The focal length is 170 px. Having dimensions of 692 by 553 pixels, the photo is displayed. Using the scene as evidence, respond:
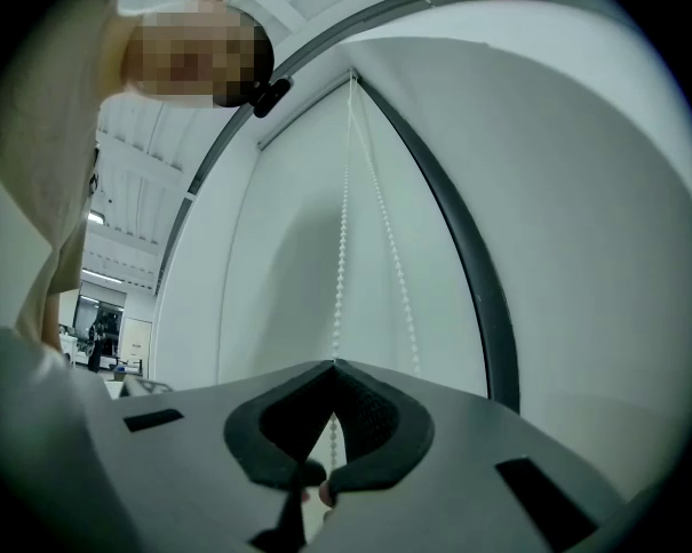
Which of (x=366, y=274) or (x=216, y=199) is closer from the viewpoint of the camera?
(x=366, y=274)

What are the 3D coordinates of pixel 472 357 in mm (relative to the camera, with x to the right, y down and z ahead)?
(167, 104, 187)

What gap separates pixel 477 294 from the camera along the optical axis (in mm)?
202

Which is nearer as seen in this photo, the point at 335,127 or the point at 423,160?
the point at 423,160

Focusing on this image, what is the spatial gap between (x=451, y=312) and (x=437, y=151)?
0.308 meters

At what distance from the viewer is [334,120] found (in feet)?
1.854

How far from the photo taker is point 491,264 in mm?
194

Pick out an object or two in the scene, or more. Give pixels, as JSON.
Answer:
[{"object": "bead chain", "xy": [342, 250]}]

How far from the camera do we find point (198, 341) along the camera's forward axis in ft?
1.500

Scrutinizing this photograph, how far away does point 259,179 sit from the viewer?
0.762m

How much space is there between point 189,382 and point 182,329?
0.581ft

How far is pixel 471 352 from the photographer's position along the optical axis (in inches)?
7.49

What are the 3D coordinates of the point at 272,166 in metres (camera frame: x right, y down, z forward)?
(-0.353, -0.546, 0.723)

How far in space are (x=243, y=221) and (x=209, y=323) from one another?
46.6 centimetres

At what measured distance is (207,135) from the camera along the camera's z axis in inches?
33.49

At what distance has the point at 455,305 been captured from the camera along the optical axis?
0.219m

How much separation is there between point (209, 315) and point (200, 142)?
152.9 cm
